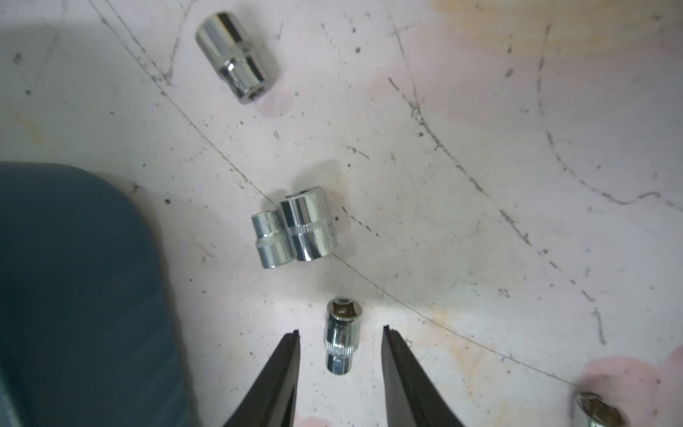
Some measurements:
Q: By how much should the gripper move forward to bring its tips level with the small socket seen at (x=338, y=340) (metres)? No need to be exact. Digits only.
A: 0.01
